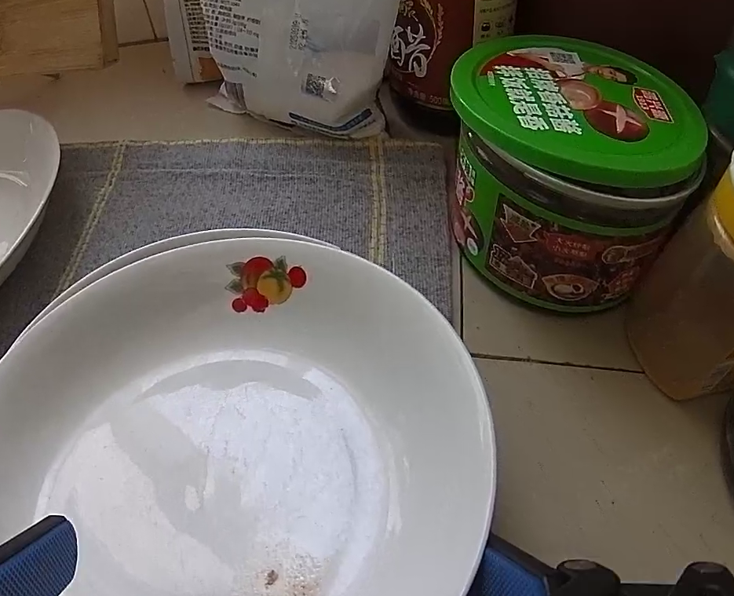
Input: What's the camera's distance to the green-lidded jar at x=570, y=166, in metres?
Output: 0.175 metres
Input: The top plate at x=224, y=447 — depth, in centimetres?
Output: 17.0 centimetres
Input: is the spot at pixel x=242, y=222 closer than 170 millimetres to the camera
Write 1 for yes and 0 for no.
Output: 0
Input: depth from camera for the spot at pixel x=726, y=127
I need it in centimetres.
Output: 18.8 centimetres
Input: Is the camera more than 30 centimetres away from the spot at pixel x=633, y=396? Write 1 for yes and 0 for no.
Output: 0
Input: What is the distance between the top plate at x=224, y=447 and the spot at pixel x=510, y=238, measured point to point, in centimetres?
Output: 12.8 centimetres
